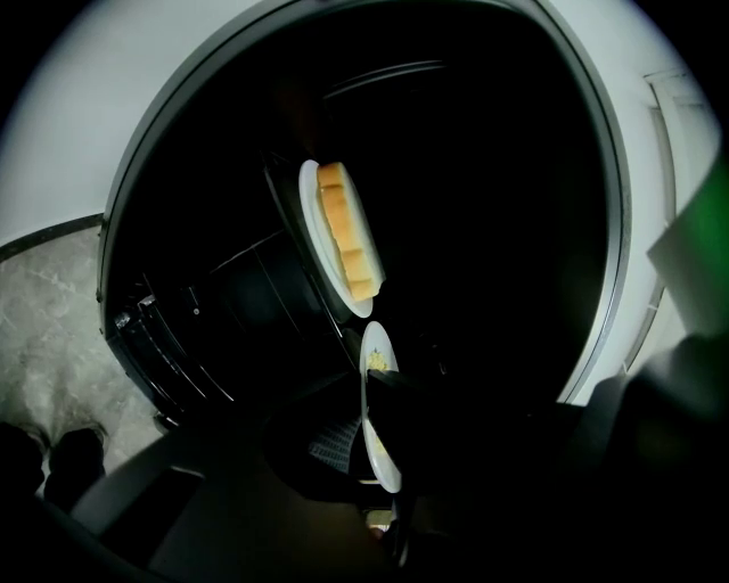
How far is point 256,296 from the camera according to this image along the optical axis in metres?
0.388

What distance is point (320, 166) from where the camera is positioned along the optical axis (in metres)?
0.127
